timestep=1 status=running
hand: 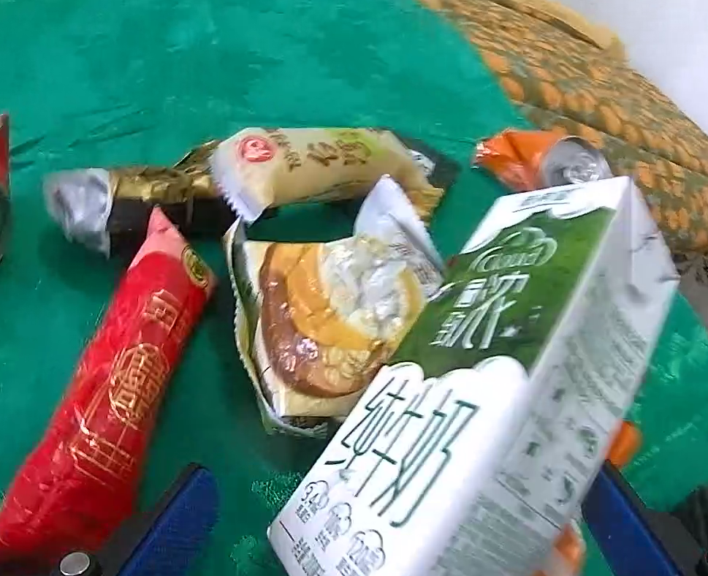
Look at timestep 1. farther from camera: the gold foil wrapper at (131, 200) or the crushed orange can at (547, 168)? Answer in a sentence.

When the gold foil wrapper at (131, 200) and the crushed orange can at (547, 168) are compared by camera distance, the farther is the crushed orange can.

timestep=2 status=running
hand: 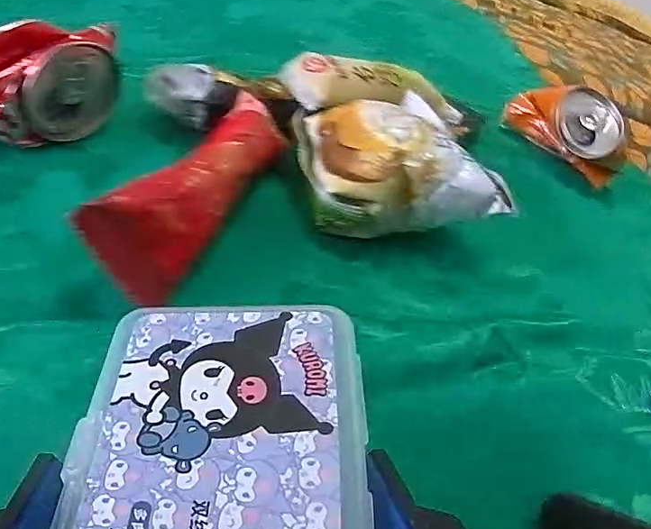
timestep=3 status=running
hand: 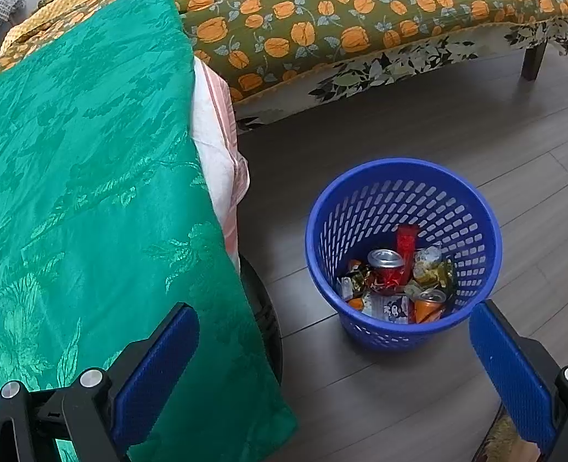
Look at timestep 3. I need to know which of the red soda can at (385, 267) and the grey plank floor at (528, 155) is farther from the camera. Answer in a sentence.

Between the red soda can at (385, 267) and the grey plank floor at (528, 155), the one lying at greater depth is the grey plank floor.

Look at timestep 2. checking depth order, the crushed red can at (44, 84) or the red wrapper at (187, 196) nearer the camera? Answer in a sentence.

Depth-wise, of the crushed red can at (44, 84) and the red wrapper at (187, 196), the nearer is the red wrapper.

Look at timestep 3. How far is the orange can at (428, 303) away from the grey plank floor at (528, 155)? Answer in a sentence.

The distance separating the orange can at (428, 303) and the grey plank floor at (528, 155) is roughly 0.565 m.

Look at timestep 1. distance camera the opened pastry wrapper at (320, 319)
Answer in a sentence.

From the lens, the opened pastry wrapper at (320, 319) is about 0.120 m away.

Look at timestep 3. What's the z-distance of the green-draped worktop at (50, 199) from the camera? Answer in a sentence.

Measured from the camera, the green-draped worktop at (50, 199) is 0.229 m away.

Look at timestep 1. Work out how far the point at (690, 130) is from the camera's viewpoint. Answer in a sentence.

The camera is separated from the point at (690, 130) by 0.932 m.

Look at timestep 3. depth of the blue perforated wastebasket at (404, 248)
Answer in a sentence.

Along the camera's viewing axis, the blue perforated wastebasket at (404, 248) is 0.530 m out.

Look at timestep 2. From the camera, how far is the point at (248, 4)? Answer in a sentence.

The point at (248, 4) is at a depth of 0.486 m.

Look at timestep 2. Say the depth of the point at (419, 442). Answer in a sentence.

The z-distance from the camera to the point at (419, 442) is 0.157 m.

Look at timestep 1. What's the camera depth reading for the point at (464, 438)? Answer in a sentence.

The camera sees the point at (464, 438) at a depth of 0.074 m.

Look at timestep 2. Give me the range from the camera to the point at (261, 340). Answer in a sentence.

The distance from the camera to the point at (261, 340) is 0.121 m.

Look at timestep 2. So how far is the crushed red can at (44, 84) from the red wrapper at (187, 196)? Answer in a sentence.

The Euclidean distance from the crushed red can at (44, 84) to the red wrapper at (187, 196) measures 0.108 m.

